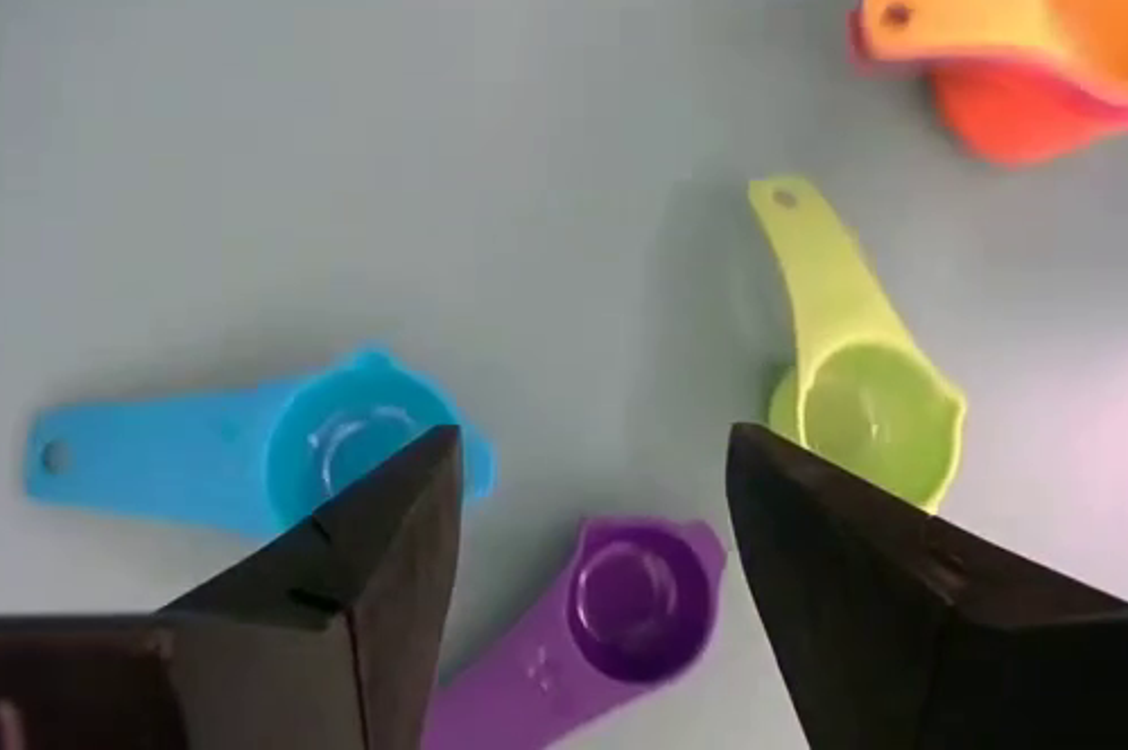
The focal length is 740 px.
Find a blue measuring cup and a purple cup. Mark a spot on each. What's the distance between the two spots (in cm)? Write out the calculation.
Blue measuring cup: at (227, 459), depth ≈ 20.8 cm
Purple cup: at (609, 638), depth ≈ 24.5 cm
Gap across the image ≈ 12.9 cm
Depth gap = 24.5 - 20.8 = 3.7 cm
Distance = sqrt(gap across the image^2 + depth gap^2) = sqrt(12.9^2 + 3.7^2) = 13.4 cm
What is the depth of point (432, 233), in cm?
26.3
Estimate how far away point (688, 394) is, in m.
0.276
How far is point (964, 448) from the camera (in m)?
0.303
